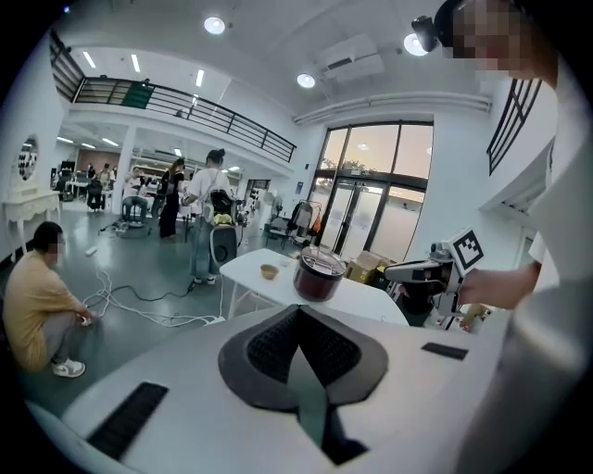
### I want to know how far point (203, 303) is from point (182, 327).
A) 0.2 m
B) 0.4 m
B

### Let me know the depth of point (203, 303).
A) 1.2 m
B) 0.6 m
A

### camera to point (182, 327) distance pls
A) 1.4 m
B) 0.6 m
C) 2.2 m
D) 0.9 m
D

### How far from the camera would you say point (408, 167) is?
A) 2.8 m
B) 0.9 m
C) 1.9 m
D) 1.3 m
A

### How much distance lies between point (418, 177) and point (335, 203), point to point?
A) 1.1 m
B) 0.6 m
C) 2.4 m
D) 4.8 m
C

### Point (177, 161) vs point (186, 269): is the first one farther from the camera?
A) No
B) Yes
B

### Figure out whether point (335, 203) or point (418, 177) is nearer the camera.
A) point (418, 177)
B) point (335, 203)
A

